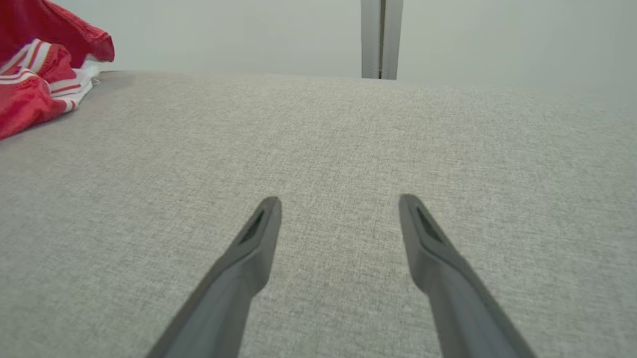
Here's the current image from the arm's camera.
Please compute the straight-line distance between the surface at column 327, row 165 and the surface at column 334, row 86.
approx 13.7 cm
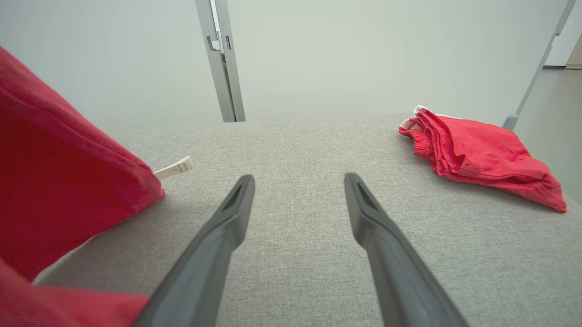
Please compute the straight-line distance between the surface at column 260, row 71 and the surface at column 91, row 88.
approx 54.7 cm
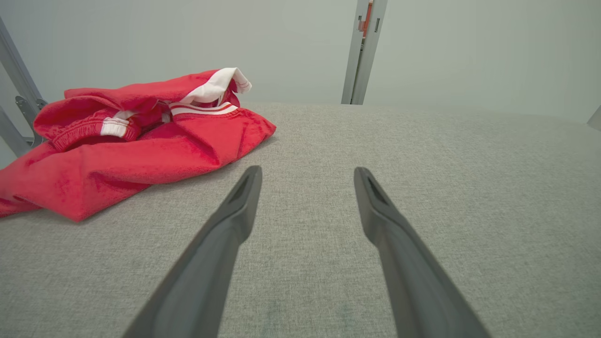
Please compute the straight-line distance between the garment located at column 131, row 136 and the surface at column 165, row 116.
approx 4.8 cm
